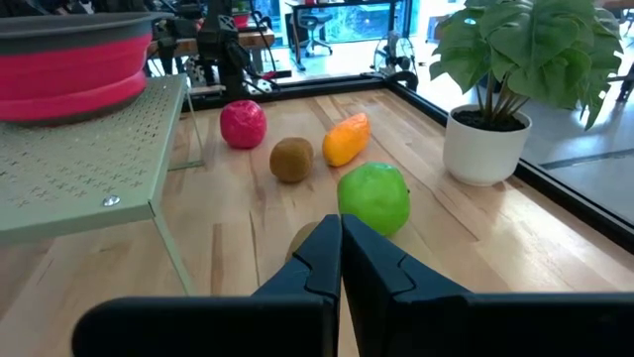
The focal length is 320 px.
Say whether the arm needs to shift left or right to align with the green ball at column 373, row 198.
right
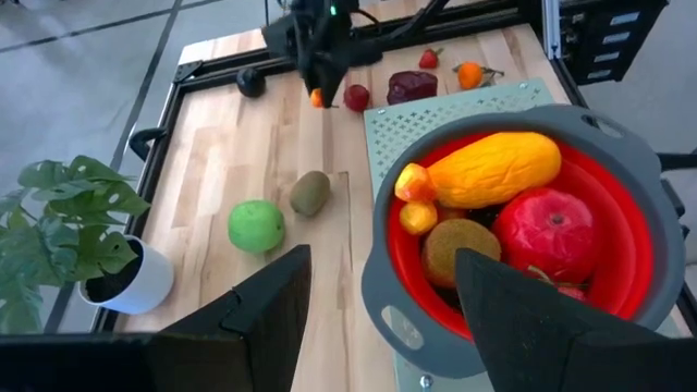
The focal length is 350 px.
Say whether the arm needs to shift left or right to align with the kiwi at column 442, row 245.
right
